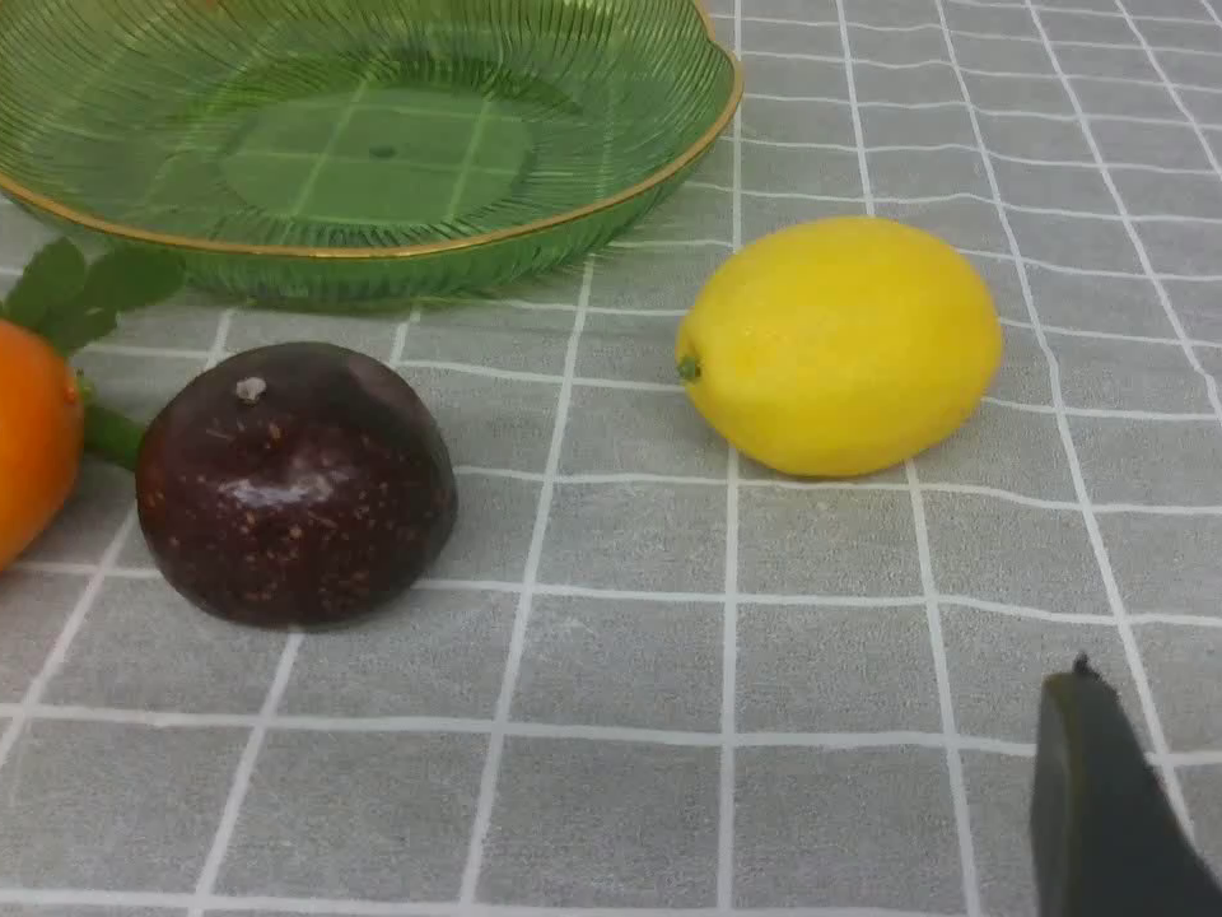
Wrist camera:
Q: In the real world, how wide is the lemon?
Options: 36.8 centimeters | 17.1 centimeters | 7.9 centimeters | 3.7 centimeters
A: 7.9 centimeters
